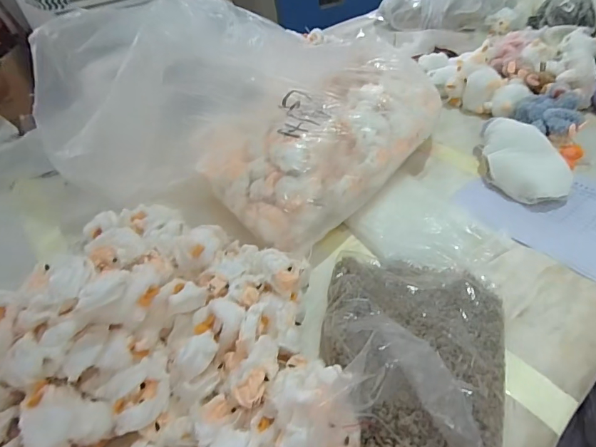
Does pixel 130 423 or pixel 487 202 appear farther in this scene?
pixel 487 202

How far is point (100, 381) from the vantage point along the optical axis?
43.9 centimetres

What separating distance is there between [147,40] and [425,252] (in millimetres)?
501

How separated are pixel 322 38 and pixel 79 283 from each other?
85.4 cm

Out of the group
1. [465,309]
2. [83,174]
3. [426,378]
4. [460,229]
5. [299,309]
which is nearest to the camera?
[426,378]

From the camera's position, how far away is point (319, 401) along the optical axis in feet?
1.165

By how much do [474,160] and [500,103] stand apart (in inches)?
6.71

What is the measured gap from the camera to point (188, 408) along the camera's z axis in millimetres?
417

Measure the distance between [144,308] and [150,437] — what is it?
0.390ft

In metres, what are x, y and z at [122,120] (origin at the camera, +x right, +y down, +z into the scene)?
(-0.257, -0.156, 0.635)

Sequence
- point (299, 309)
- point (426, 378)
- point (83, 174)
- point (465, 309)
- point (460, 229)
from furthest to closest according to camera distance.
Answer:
point (83, 174), point (460, 229), point (299, 309), point (465, 309), point (426, 378)

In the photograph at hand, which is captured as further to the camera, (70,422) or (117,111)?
(117,111)

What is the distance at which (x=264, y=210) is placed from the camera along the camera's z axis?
57.8 centimetres

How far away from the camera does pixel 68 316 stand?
43.0 cm

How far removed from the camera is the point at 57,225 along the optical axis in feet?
2.505

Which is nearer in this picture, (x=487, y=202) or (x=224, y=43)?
(x=487, y=202)

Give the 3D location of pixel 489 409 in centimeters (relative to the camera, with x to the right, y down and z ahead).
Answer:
(18.7, 18.0, 38.4)

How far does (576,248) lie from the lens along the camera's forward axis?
1.697ft

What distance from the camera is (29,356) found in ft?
1.345

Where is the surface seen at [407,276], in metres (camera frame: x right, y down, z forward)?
(0.142, 0.068, 0.509)

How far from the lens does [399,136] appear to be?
24.32 inches

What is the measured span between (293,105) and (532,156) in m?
0.398

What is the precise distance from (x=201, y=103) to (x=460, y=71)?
21.37 inches
